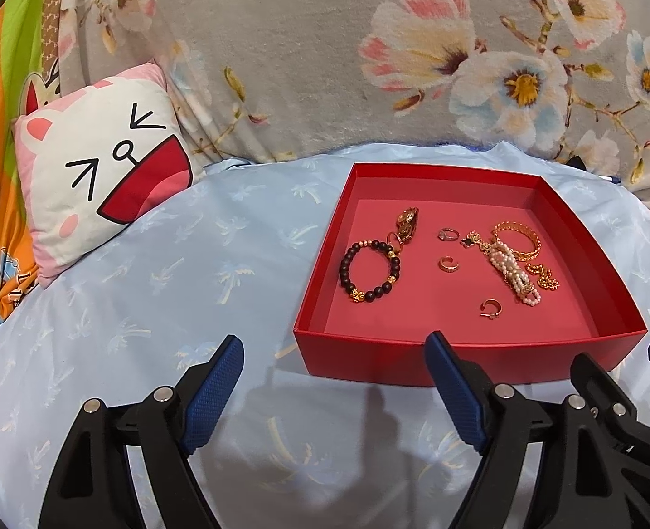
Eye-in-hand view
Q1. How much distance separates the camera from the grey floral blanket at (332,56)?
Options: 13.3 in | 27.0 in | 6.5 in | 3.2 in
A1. 13.3 in

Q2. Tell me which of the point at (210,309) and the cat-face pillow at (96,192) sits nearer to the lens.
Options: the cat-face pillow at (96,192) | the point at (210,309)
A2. the point at (210,309)

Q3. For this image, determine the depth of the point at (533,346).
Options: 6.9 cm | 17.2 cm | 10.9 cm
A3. 10.9 cm

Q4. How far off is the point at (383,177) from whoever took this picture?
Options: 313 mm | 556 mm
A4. 313 mm

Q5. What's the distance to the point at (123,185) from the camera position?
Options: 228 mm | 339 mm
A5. 339 mm

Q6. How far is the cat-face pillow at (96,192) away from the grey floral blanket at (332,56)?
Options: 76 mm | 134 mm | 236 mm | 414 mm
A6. 414 mm

